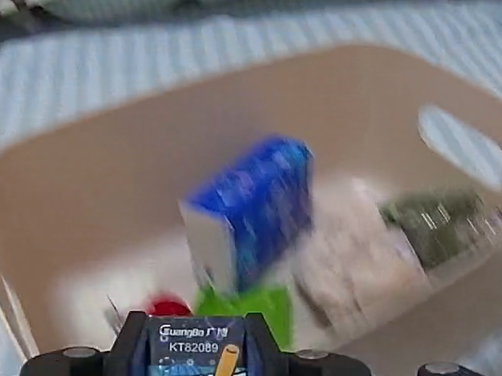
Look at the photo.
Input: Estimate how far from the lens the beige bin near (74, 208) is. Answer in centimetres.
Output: ~35.8 centimetres
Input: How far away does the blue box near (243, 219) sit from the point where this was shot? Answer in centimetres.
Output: ~34.1 centimetres
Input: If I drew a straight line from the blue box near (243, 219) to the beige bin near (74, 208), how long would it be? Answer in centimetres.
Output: ~10.2 centimetres
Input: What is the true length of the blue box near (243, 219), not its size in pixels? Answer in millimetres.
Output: ~96 millimetres
